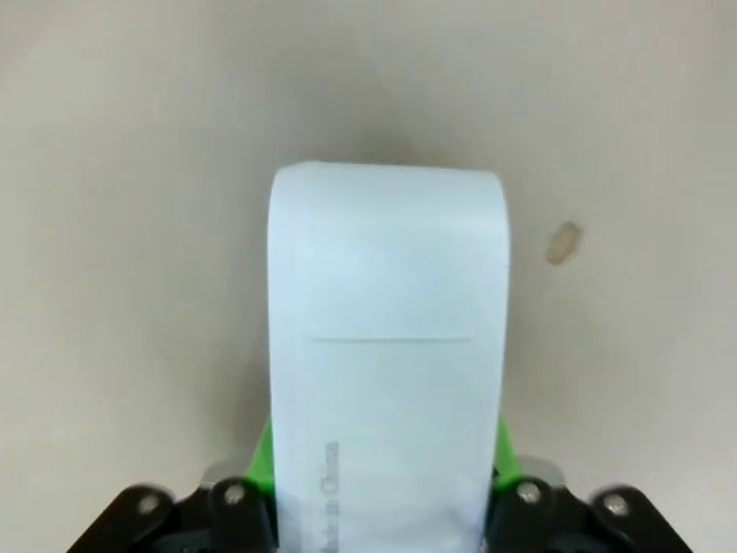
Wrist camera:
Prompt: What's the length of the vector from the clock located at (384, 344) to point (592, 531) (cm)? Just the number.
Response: 5.3

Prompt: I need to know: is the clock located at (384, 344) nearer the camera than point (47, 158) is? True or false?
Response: True

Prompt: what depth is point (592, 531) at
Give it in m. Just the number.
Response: 0.093

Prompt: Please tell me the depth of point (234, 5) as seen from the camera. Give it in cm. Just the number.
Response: 17.3

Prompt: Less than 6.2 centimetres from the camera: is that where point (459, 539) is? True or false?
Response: False

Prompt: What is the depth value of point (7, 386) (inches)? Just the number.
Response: 8.1

